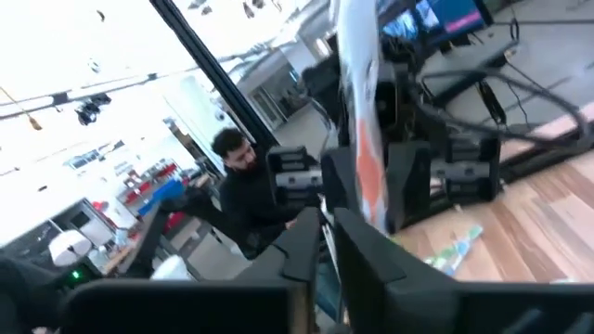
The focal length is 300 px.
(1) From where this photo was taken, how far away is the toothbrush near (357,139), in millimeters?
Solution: About 142 mm.
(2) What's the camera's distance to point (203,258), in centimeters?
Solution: Point (203,258) sits about 447.0 cm away.
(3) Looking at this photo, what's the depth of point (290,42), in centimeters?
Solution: Its depth is about 494.1 cm.
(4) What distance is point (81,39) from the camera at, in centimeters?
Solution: Around 327.6 cm.
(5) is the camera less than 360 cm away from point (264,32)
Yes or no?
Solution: no
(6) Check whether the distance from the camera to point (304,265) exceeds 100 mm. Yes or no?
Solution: no
